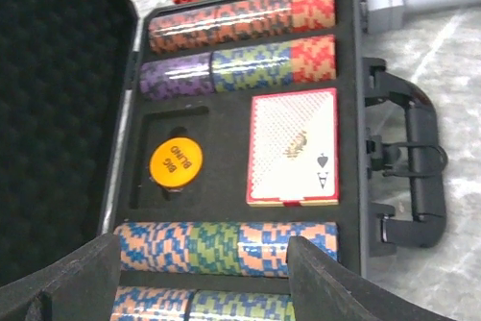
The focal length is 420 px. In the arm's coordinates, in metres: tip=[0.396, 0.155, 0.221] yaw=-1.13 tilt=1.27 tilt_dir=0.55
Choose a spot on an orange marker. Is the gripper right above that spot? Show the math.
Orange marker: at (176, 160)
Going straight down, the gripper lands at: (298, 307)
Error right in the image ~ -0.091 m
Error up in the image ~ 0.125 m
Image right, in the arm's axes = (cos(yaw), sin(yaw)) = (cos(-1.13), sin(-1.13)) = (0.427, -0.904)
Image up, in the arm's axes = (-sin(yaw), cos(yaw)) = (0.904, 0.427)
Move = error right * image right + error up * image up = -0.091 * (0.427, -0.904) + 0.125 * (0.904, 0.427) = (0.074, 0.136) m
Goal = tip + move = (0.396, 0.155) + (0.074, 0.136) = (0.470, 0.291) m
Distance to move = sqrt(0.074**2 + 0.136**2) = 0.155 m
Lined up (within 0.02 m)? 0.155 >= 0.02, so no
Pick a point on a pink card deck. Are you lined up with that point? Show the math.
Pink card deck: at (291, 146)
Going straight down, the gripper lands at: (298, 307)
Error right in the image ~ 0.014 m
Error up in the image ~ 0.111 m
Image right, in the arm's axes = (cos(yaw), sin(yaw)) = (cos(-1.13), sin(-1.13)) = (0.427, -0.904)
Image up, in the arm's axes = (-sin(yaw), cos(yaw)) = (0.904, 0.427)
Move = error right * image right + error up * image up = 0.014 * (0.427, -0.904) + 0.111 * (0.904, 0.427) = (0.106, 0.035) m
Goal = tip + move = (0.396, 0.155) + (0.106, 0.035) = (0.502, 0.190) m
Distance to move = sqrt(0.106**2 + 0.035**2) = 0.112 m
Lined up (within 0.02 m)? 0.112 >= 0.02, so no
